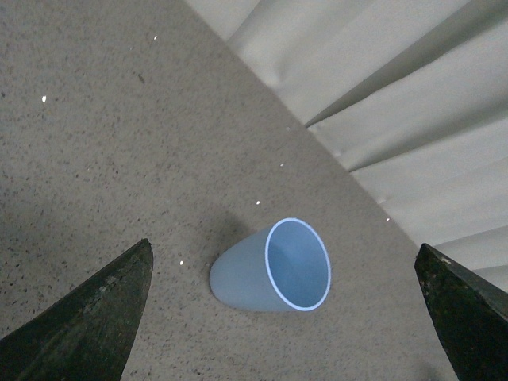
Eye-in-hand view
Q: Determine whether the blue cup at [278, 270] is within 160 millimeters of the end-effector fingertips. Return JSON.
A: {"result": false}
